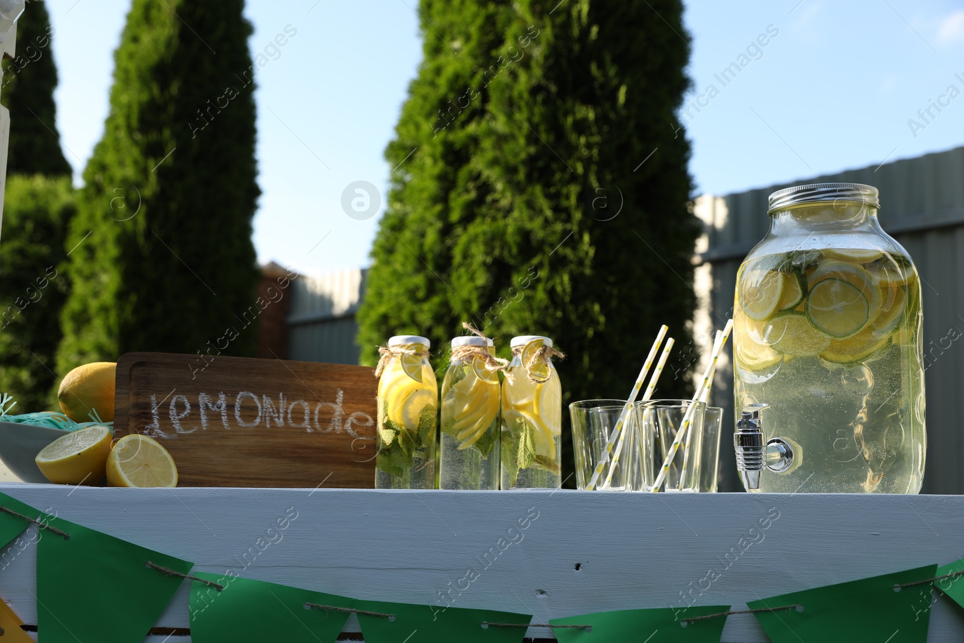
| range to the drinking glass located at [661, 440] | 1011 millimetres. |
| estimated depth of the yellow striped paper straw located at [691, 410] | 1000 millimetres. |
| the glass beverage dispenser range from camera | 971 millimetres. |
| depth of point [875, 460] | 967 millimetres. |
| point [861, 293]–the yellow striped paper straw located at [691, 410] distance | 190 millimetres. |
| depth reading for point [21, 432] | 1016 millimetres. |
